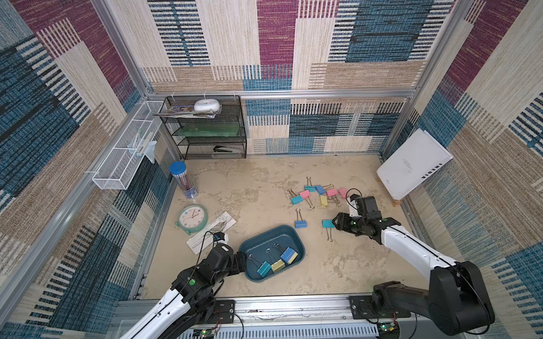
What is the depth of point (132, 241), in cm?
85.0
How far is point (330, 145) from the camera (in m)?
1.229
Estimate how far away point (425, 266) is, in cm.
47.4
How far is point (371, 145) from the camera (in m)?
1.238
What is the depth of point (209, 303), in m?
0.652
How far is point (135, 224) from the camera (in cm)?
87.6
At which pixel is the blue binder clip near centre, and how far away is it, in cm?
(289, 256), 82.8 cm
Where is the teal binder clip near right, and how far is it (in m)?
(266, 265), 0.827 m
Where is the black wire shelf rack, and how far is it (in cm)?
(206, 126), 108.5 cm
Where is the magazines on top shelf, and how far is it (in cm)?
(201, 109), 88.4 cm
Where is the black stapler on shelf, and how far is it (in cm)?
(217, 148), 112.3 cm
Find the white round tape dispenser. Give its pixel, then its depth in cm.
(204, 104), 91.2 cm
